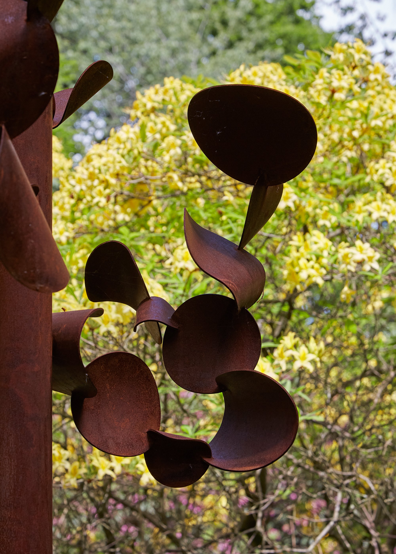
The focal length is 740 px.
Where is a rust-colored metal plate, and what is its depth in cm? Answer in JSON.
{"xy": [253, 132], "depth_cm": 223.2}
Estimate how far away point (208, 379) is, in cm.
234.1
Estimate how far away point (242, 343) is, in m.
2.350
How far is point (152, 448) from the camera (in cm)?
225.5
